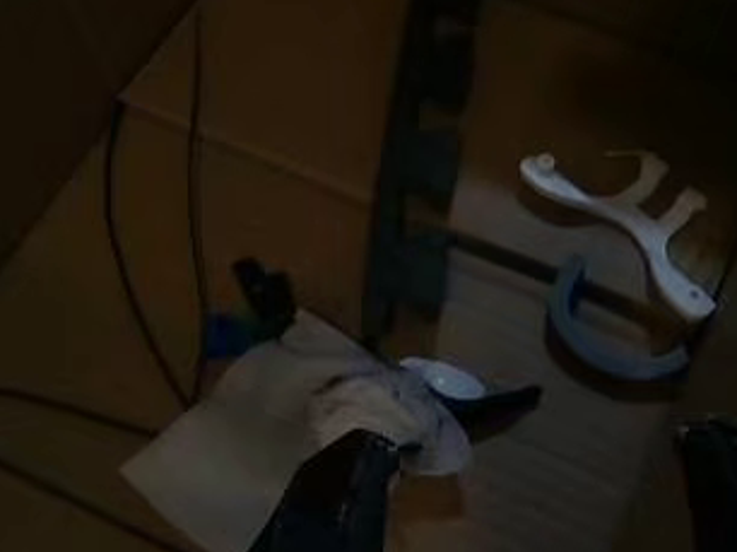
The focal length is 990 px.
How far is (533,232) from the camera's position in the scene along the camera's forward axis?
0.396m

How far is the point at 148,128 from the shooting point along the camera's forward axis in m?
0.428

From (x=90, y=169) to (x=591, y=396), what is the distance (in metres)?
0.223

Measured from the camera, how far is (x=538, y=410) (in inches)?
14.36

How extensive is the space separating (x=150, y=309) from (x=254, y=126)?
0.091 metres

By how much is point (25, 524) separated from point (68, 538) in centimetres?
1.6

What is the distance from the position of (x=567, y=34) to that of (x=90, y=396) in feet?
0.829

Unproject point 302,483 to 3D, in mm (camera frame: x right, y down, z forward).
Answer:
(-6, 20, 94)

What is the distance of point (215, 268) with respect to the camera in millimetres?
400

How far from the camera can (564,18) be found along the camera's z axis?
1.453ft

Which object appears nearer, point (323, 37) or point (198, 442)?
point (198, 442)

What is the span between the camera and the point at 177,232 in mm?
407

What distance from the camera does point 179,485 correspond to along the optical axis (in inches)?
14.02

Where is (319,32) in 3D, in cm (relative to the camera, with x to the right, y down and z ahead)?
(-2.1, -10.8, 44.7)

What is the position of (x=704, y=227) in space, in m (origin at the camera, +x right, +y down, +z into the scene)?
(0.135, -0.020, 0.386)

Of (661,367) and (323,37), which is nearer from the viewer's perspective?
(661,367)

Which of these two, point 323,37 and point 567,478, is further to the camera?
point 323,37

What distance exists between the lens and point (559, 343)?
37.6 cm

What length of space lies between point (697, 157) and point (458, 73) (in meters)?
0.107

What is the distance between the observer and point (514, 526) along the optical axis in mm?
346

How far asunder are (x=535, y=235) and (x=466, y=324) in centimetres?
4.8
